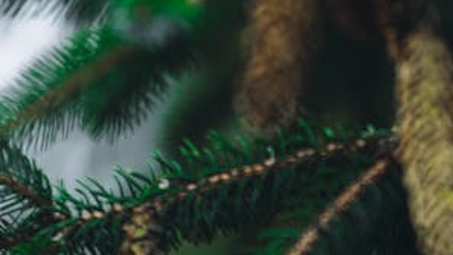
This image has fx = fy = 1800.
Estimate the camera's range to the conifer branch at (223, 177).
871 mm

